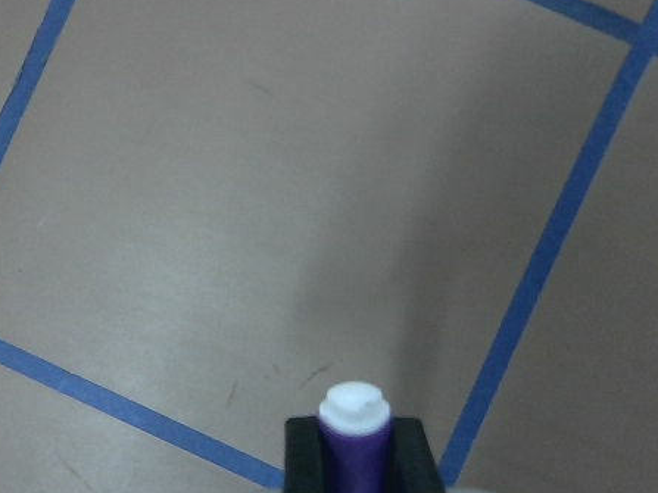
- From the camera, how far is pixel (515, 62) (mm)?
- 297 millimeters
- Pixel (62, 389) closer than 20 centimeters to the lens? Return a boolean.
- False
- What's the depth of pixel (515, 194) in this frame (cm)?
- 30.0 centimeters
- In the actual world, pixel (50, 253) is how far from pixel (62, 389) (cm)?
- 6.0 centimeters
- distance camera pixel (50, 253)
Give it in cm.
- 29.9 centimeters
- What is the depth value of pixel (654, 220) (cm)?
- 30.1 centimeters
